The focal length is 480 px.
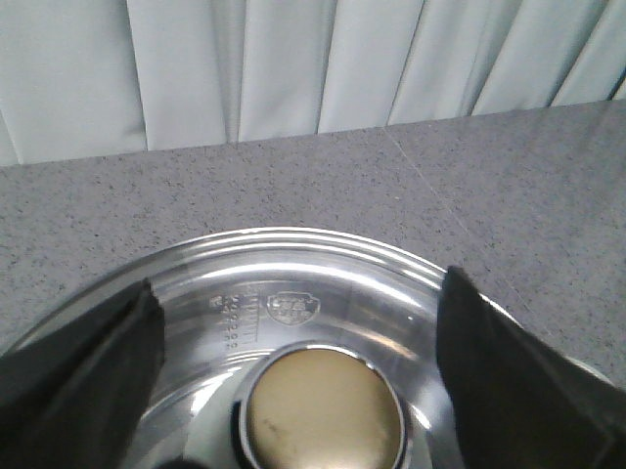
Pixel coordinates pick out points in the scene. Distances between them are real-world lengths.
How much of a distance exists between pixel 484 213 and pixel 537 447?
0.438 m

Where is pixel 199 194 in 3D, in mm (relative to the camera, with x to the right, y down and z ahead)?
(-109, -17, 456)

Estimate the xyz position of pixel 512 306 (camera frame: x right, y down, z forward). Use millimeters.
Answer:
(165, 78, 403)

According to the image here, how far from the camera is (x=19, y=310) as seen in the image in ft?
1.128

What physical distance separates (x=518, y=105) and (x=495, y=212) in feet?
0.792

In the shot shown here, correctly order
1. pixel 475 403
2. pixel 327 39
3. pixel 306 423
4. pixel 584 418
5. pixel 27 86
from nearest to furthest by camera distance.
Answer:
1. pixel 584 418
2. pixel 475 403
3. pixel 306 423
4. pixel 27 86
5. pixel 327 39

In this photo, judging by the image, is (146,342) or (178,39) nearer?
(146,342)

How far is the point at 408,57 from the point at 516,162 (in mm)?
178

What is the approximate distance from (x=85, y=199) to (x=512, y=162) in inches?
18.04

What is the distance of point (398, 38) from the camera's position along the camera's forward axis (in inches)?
19.93

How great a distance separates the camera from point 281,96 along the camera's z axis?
511mm

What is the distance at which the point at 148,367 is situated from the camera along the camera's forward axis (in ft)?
0.325

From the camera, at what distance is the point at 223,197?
45.6 cm

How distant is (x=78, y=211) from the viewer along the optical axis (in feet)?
1.381

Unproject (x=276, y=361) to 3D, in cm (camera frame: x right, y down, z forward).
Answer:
(-1.0, 3.9, 12.7)

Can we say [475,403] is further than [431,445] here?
No

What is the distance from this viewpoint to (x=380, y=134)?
0.574 metres

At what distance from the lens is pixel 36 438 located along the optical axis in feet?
0.211

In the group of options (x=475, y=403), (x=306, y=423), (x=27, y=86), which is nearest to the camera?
(x=475, y=403)

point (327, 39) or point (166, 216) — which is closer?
point (166, 216)

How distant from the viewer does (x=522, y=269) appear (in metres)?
0.436

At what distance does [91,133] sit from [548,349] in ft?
1.517

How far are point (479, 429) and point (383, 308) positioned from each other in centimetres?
14.4
